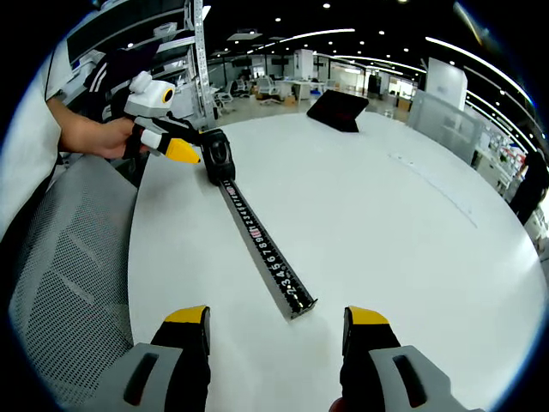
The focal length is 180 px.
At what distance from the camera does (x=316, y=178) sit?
0.30 metres

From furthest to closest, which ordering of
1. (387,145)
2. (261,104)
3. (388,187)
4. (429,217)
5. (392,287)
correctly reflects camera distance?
(261,104)
(387,145)
(388,187)
(429,217)
(392,287)

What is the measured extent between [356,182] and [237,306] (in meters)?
0.26

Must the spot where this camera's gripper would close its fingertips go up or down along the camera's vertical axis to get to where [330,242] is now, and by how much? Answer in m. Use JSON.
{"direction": "up", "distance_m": 0.033}

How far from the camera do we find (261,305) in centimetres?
15.6

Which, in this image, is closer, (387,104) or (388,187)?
(388,187)

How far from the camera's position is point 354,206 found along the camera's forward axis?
247 mm

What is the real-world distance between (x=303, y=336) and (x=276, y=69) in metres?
6.33

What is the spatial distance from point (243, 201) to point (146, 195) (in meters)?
0.23

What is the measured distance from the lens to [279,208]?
9.95 inches

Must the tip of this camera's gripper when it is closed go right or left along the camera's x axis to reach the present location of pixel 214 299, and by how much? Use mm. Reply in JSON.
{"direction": "left", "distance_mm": 66}

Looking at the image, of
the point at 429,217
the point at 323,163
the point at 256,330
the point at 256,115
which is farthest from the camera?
the point at 256,115

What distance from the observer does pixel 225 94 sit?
3880 mm

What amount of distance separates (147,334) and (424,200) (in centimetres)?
45.2

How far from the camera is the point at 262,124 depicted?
0.53m

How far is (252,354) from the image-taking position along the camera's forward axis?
122 mm

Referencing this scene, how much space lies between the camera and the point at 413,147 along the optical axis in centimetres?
44.2

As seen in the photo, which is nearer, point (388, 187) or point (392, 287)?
point (392, 287)

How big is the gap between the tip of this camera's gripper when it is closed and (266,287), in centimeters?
4.8

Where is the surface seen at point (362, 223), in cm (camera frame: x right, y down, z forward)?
(11.3, 0.8, 22.3)

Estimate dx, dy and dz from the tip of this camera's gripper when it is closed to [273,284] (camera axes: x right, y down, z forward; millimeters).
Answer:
(-8, 5, 47)

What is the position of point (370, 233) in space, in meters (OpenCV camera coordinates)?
(0.119, 0.020, 0.212)

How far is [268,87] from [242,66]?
61.46 inches

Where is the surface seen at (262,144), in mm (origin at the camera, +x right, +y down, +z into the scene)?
(-35, -175, 411)

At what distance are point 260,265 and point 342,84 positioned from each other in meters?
6.11

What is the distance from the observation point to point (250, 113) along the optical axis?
3.10m

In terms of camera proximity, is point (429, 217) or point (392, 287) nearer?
point (392, 287)
